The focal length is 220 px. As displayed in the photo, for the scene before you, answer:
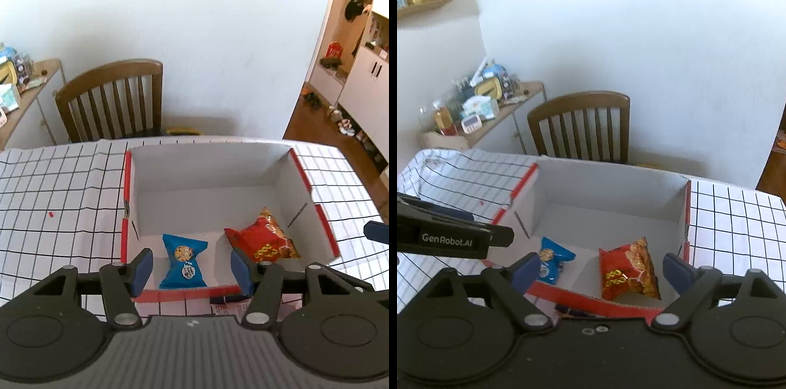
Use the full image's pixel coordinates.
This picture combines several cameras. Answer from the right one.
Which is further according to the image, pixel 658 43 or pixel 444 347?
pixel 658 43

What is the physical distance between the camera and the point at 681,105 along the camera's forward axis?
38.41 inches

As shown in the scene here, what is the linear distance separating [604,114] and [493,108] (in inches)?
19.84

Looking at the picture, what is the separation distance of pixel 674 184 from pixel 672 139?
88.1cm

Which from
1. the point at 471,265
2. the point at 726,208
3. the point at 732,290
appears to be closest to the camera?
the point at 732,290

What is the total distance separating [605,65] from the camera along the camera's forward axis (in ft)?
3.131

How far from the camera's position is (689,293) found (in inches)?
2.61

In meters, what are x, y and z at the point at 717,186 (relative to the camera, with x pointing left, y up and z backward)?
(-0.292, 0.022, -0.460)

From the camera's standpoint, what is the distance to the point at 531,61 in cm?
102.1

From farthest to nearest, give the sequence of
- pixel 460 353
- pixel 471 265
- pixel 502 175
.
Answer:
1. pixel 502 175
2. pixel 471 265
3. pixel 460 353

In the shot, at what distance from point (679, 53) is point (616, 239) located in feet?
2.937

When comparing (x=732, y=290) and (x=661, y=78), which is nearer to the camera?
(x=732, y=290)

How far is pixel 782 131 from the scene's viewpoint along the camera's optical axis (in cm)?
199.9

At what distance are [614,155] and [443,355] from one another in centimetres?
112.9

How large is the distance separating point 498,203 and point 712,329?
520 millimetres

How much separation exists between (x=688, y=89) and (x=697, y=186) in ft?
2.257

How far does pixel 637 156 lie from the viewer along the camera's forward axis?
127.1 cm

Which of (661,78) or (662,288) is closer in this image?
(662,288)

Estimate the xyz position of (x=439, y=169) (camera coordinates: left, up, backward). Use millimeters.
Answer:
(526, 92, -639)

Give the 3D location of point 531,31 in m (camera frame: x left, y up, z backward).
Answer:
(0.317, 0.840, -0.893)

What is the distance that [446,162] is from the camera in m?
0.659

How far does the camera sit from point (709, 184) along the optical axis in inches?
18.42

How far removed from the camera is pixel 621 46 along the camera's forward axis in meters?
0.861
